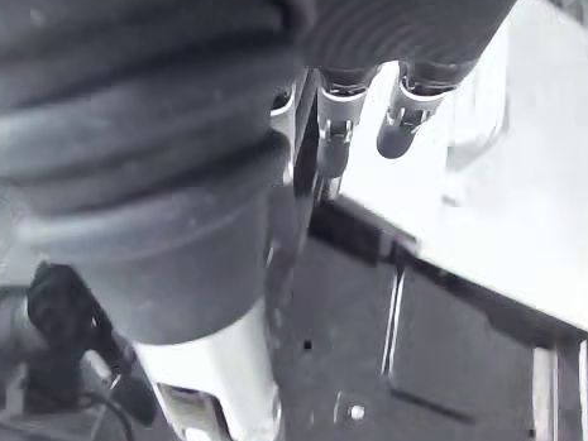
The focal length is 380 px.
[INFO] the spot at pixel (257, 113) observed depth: 6 centimeters.
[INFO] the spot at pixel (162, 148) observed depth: 5 centimeters.
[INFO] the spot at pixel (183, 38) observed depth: 5 centimeters.
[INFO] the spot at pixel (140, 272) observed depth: 6 centimeters.
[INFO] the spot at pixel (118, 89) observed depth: 4 centimeters.
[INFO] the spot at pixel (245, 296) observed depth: 7 centimeters.
